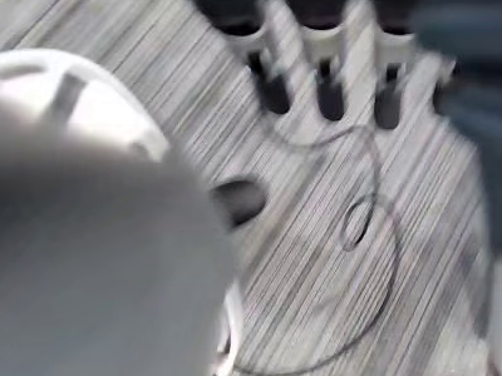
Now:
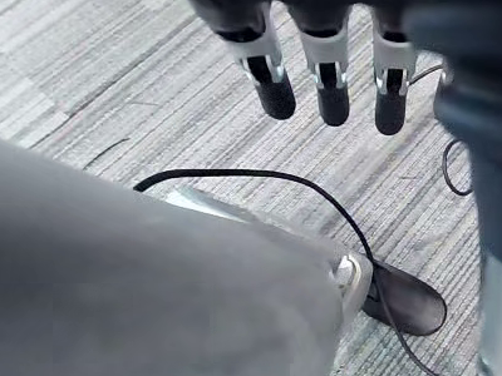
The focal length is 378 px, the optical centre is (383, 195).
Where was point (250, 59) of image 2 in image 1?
on the gripper
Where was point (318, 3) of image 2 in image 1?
on the gripper
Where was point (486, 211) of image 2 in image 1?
on the gripper
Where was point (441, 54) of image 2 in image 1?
on the gripper
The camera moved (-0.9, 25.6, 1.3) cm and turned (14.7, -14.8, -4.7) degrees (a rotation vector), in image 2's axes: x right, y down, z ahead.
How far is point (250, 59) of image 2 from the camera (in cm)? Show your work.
Match in image 1: it moves with the camera, so can't triangulate
Depth ~ 15.1 cm
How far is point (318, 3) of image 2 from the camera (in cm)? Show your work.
Match in image 1: it moves with the camera, so can't triangulate
Depth ~ 7.4 cm
